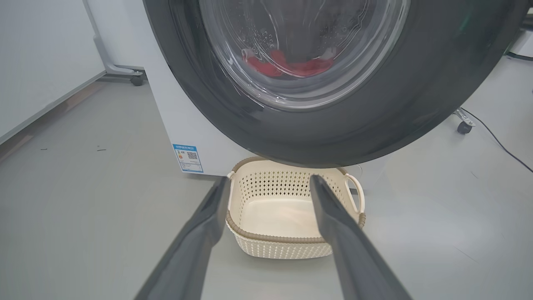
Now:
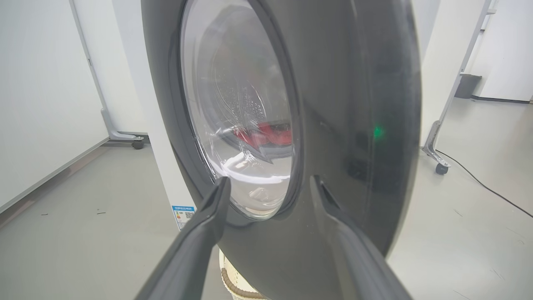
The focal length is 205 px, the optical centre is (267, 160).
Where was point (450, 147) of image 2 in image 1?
[477, 105]
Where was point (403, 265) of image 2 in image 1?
[408, 219]
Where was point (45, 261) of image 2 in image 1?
[47, 194]
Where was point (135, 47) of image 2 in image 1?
out of view
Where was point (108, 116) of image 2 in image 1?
[102, 46]
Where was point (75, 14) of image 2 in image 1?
out of view
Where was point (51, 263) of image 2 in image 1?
[53, 196]
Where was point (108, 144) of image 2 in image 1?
[105, 79]
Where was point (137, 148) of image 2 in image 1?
[136, 85]
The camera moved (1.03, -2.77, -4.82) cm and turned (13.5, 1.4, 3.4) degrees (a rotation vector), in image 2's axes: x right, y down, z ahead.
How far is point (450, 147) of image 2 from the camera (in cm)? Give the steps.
Match in image 1: (477, 105)
Lens distortion: too large to triangulate
Depth by eye ≈ 118.8 cm
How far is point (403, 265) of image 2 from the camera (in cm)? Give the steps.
Match in image 1: (408, 219)
Lens distortion: small
Corrected for the turn = (408, 219) rotated by (-13.5, -1.4, -3.4) degrees = (419, 265)
Disparity in x = 419 - 403 = 16 px
Pixels from centre = 419 - 267 = 152 px
Depth = (focal length × move right - pixels from centre × move ahead) / disparity = (205 × 1.03 - 152 × (-4.82)) / 16 = (211.15 - (-732.64)) / 16 = 943.79 / 16 = 59.0 cm
